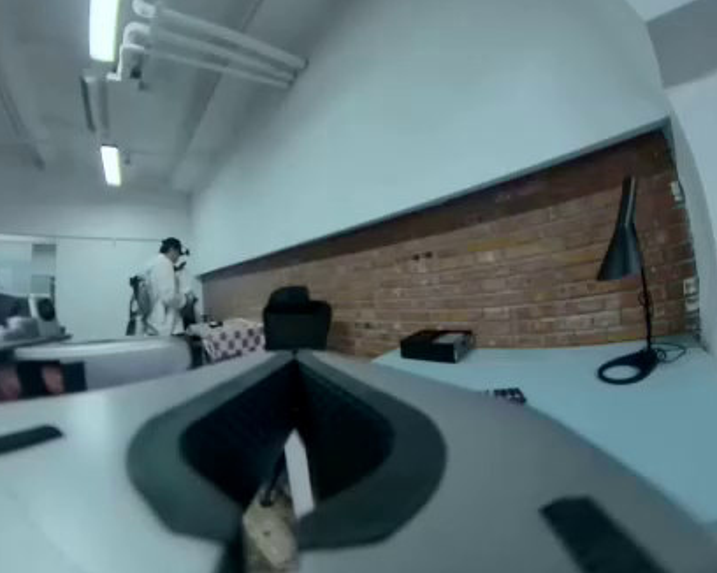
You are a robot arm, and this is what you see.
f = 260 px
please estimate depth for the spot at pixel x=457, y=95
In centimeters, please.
88.3 centimeters

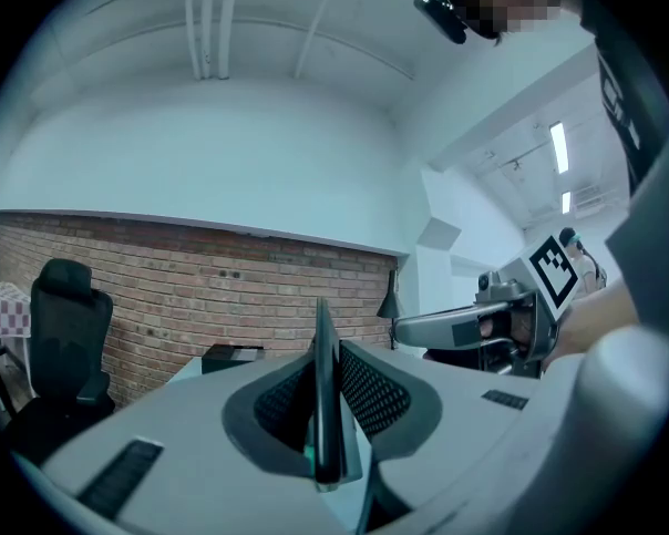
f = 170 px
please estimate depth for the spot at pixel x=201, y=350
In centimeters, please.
61.8 centimeters

